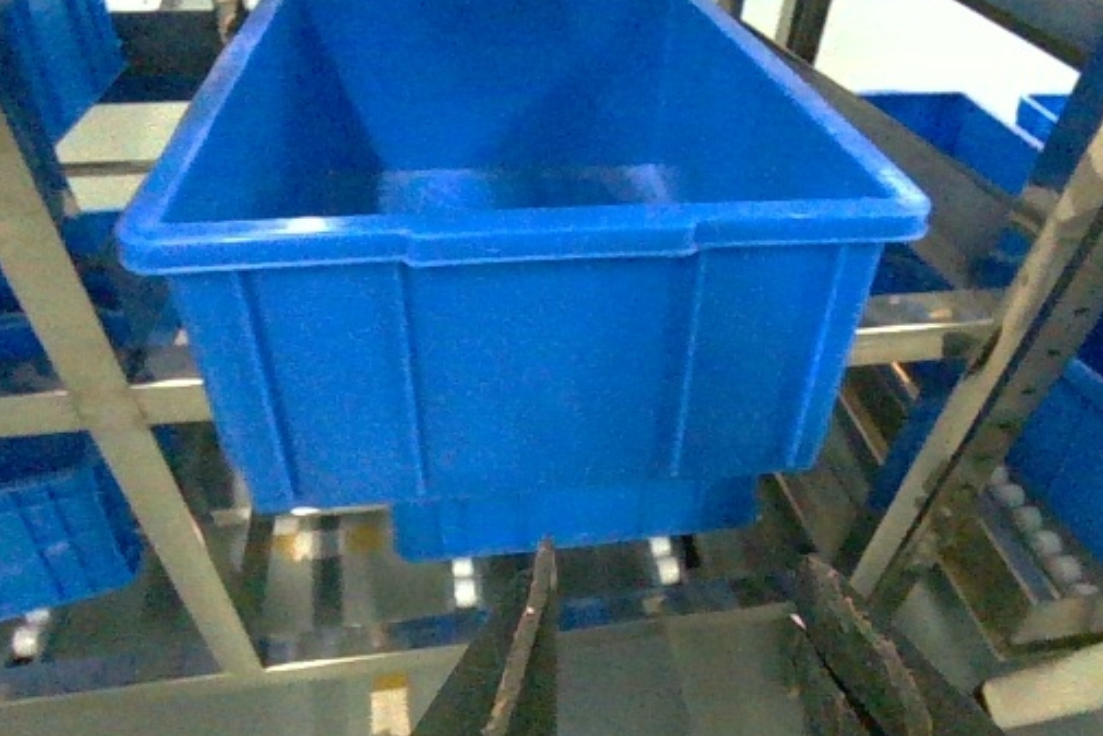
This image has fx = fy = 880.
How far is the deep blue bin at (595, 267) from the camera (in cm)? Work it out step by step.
Physical span: about 32.8 cm
Endpoints: (127, 267), (874, 267)
Apparent span = 874 - 127 = 747 px
Depth = focal length * physical span / apparent span = 880 * 32.8 / 747 = 38.6 cm
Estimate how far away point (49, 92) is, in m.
0.848
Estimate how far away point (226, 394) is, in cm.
40.4
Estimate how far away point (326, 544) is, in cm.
126.5
